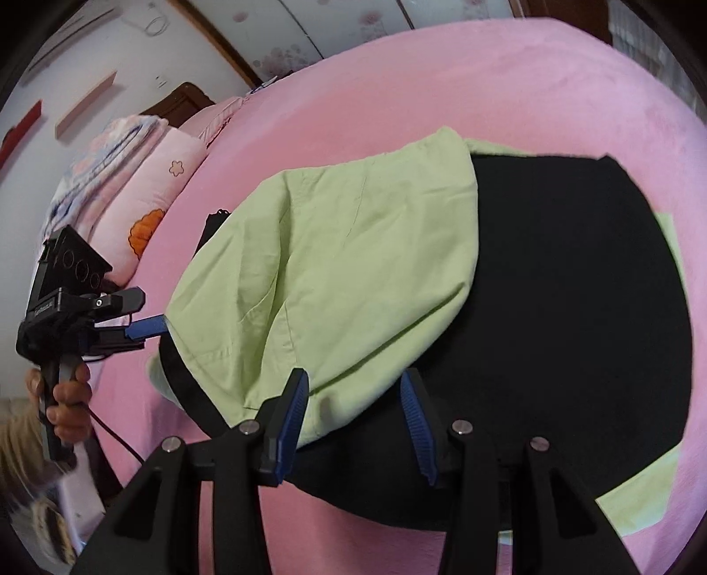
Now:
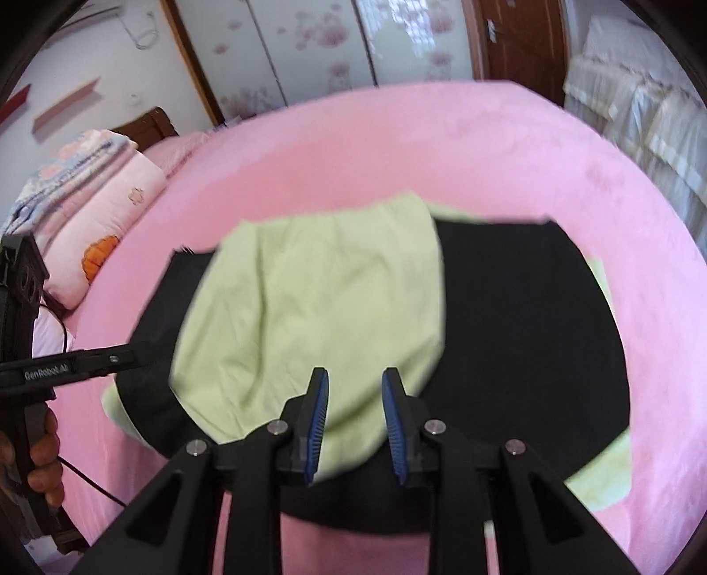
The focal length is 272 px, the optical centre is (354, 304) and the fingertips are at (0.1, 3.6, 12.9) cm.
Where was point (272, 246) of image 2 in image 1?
[298, 194]
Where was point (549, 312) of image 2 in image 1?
[604, 270]
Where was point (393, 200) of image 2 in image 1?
[427, 137]
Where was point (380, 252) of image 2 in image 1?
[410, 193]
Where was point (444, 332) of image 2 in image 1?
[472, 279]
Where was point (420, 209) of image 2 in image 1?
[457, 145]
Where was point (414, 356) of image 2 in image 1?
[433, 308]
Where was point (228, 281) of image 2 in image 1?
[248, 235]
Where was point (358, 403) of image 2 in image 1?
[359, 358]
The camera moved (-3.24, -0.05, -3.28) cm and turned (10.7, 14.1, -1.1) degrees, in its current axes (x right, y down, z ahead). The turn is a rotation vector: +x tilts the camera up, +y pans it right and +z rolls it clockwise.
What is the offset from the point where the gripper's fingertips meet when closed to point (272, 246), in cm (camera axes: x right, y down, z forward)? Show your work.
In image 1: (298, 194)
Lens distortion: small
Corrected for the turn = (298, 194) rotated by (-10.7, -14.1, 1.1) degrees = (230, 242)
Parallax in x = 230 − 272 = -42 px
Pixels from centre = 230 − 354 = -124 px
Depth = (focal length × move right − pixels from centre × move ahead) ÷ parallax = (272 × (-3.24) − (-124) × (-3.28)) ÷ (-42) = (-881.28 − 406.72) ÷ (-42) = -1288 ÷ (-42) = 30.7 cm
Right of the camera ≈ -9.7 cm
Down from the camera ≈ -6.9 cm
From the fingertips = (right, down, depth) − fingertips = (-9.7, -6.9, 30.7) − (0.1, 3.6, 12.9) = (-9.8, -10.5, 17.8) cm
Is that point where the fingertips would close? no
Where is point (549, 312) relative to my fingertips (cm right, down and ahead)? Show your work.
In image 1: (604, 270)
Lens distortion: too large to triangulate
Depth by eye ≈ 17.9 cm
Right of the camera ≈ 15.8 cm
Down from the camera ≈ 0.6 cm
From the fingertips = (right, down, depth) − fingertips = (15.8, 0.6, 17.9) − (0.1, 3.6, 12.9) = (15.7, -3.0, 5.0) cm
Is that point where the fingertips would close? no
